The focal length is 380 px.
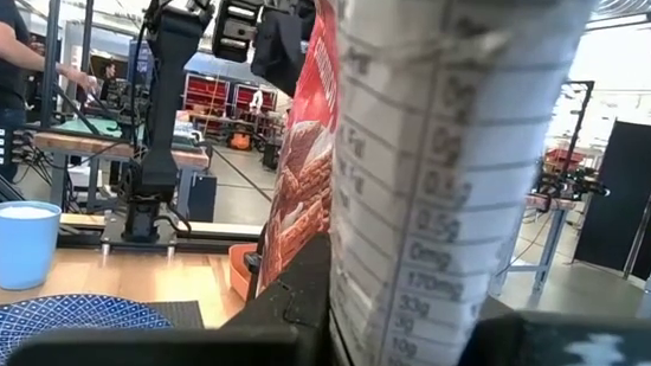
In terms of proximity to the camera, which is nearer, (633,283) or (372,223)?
(372,223)

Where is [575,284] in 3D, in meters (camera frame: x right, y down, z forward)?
(2.348, 0.958, 3.700)

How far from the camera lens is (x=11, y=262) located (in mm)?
462

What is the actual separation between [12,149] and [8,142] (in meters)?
0.04

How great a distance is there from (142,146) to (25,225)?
0.24 m

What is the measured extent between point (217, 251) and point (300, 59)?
1.668ft

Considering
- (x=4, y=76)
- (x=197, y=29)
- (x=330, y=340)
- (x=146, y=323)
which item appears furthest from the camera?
(x=4, y=76)

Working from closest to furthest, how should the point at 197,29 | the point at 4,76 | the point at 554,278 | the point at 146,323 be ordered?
the point at 146,323 → the point at 197,29 → the point at 4,76 → the point at 554,278

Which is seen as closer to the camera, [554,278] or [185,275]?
[185,275]

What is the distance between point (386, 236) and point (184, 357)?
0.03 m

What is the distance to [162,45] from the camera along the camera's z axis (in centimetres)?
59.1

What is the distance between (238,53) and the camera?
1.125 ft

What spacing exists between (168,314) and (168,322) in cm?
6.2

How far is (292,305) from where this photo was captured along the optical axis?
64 millimetres

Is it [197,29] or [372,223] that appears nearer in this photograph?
[372,223]

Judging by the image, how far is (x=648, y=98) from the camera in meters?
4.00

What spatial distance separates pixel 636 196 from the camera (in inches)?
151.71

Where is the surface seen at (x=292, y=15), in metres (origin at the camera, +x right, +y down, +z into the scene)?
(-0.027, -0.136, 0.313)

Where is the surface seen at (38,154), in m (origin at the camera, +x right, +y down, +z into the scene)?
(-1.407, -0.139, 1.799)

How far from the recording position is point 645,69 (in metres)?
3.98

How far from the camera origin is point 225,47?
33.7 cm

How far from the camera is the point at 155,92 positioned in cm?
61.8

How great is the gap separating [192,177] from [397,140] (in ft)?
7.51
